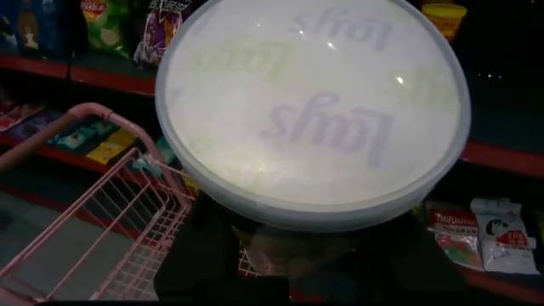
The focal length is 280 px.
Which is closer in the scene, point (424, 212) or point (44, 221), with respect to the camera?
point (424, 212)

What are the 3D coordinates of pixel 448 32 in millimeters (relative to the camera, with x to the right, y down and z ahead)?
(296, -220, 473)

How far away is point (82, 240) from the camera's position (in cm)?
138.6

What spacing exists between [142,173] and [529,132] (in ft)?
3.634

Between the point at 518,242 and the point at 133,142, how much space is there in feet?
4.471

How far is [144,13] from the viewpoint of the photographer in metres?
0.787

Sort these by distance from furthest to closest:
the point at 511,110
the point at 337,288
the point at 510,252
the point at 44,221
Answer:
the point at 44,221 → the point at 337,288 → the point at 510,252 → the point at 511,110

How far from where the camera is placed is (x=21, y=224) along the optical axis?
4.940ft

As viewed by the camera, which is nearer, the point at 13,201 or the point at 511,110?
the point at 511,110

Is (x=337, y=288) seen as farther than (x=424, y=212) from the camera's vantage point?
Yes

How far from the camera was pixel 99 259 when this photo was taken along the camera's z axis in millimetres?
1285

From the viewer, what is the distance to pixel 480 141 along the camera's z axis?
20.57 inches

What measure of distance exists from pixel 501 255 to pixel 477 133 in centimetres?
45.9

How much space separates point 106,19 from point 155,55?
239 mm

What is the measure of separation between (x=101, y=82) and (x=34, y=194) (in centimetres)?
122.2

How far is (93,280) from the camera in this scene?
124.2cm

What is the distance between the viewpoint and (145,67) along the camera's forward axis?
748 mm

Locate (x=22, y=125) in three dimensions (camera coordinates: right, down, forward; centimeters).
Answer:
(-112.1, -15.3, 118.9)

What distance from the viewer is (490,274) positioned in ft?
2.484

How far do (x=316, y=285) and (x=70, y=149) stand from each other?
1.162m

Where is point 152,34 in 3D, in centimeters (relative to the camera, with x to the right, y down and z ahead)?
(-32.8, -33.2, 71.8)

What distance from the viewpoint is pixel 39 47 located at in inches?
32.02

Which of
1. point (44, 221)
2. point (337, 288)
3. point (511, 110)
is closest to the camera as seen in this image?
point (511, 110)
